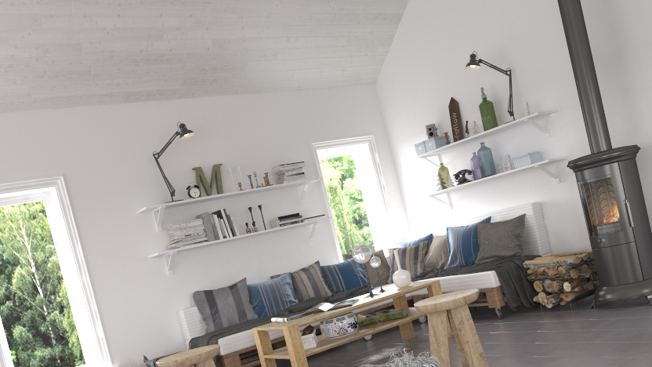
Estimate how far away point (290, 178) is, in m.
7.033
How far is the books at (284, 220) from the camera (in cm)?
697.6
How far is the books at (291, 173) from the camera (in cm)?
706.5
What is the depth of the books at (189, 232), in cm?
639.9
